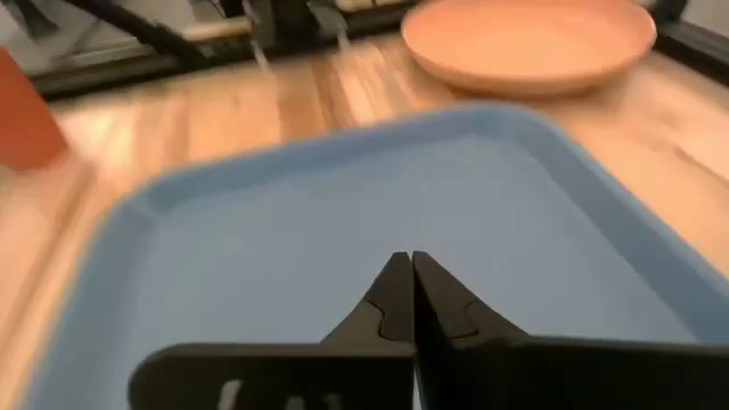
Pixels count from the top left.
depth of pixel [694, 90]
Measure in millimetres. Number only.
331
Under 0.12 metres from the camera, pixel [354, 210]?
no
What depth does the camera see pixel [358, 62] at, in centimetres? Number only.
44.4
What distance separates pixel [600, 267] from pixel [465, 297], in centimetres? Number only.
18.4
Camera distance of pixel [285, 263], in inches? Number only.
9.7
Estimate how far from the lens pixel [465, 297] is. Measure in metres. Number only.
0.075
